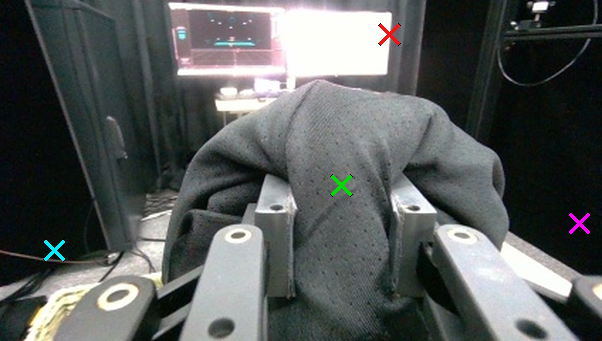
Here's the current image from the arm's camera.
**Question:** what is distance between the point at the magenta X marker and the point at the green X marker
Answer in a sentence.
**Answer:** A straight line from the point at the magenta X marker to the point at the green X marker would be 146.0 centimetres long.

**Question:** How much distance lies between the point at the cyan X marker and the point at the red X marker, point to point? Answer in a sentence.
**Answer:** The vector from the point at the cyan X marker to the point at the red X marker has a length of 199.4 centimetres.

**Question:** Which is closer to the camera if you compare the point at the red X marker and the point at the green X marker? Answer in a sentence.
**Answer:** The nearer to the camera, of the point at the red X marker and the point at the green X marker, is the point at the green X marker.

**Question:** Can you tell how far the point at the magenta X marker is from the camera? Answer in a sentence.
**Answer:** Seen from the camera, the point at the magenta X marker lies at a depth of 112.2 centimetres.

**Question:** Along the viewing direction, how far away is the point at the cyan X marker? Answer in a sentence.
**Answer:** The distance between the lens and the point at the cyan X marker is 121.4 centimetres.

